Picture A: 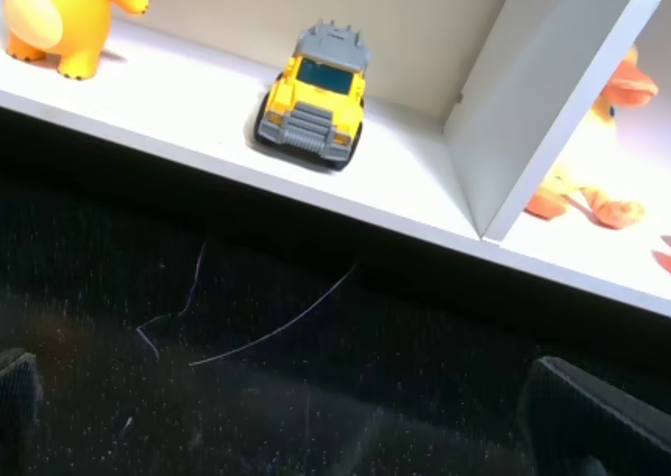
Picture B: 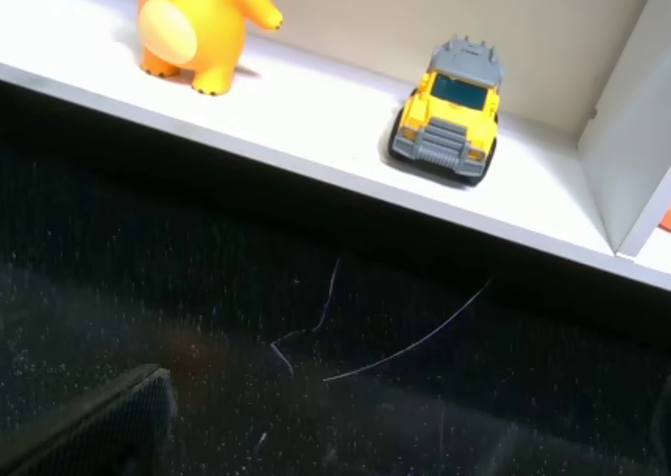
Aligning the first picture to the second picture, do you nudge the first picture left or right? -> Right.
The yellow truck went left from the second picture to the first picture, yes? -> Yes.
